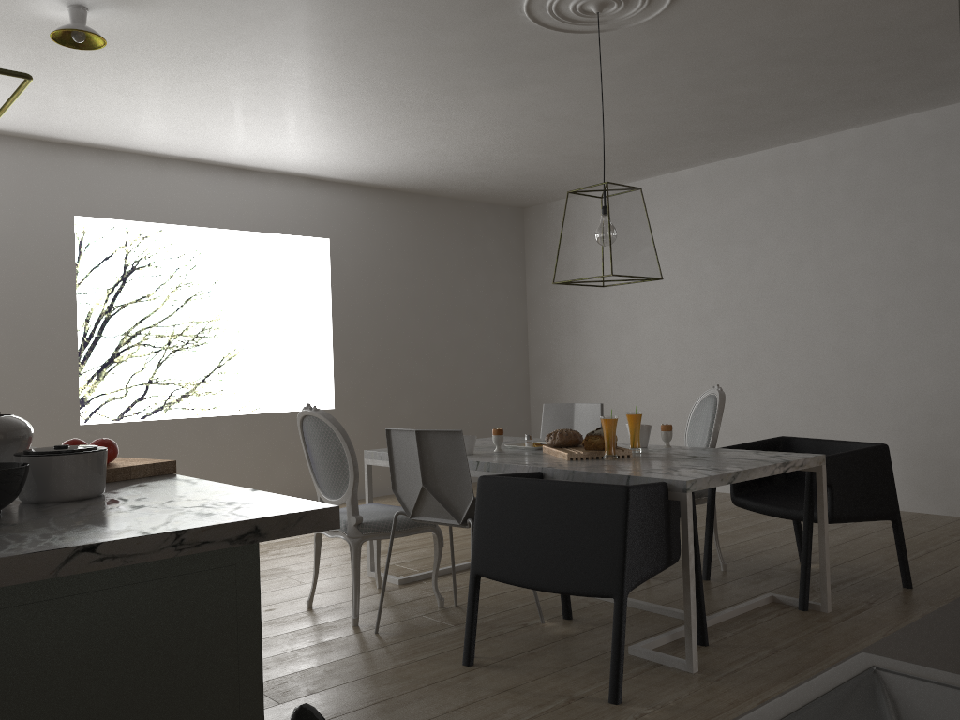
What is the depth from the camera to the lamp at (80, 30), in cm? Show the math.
Opposite edges: (50, 37), (103, 38)
True size across the view ≈ 20.4 cm
Apparent size = sqrt((103 - 50)^2 + (38 - 37)^2) = 53 px
Focal length ≈ 830 px
Depth = focal length * true size / apparent size = 830 * 20.4 / 53 = 319.5 cm
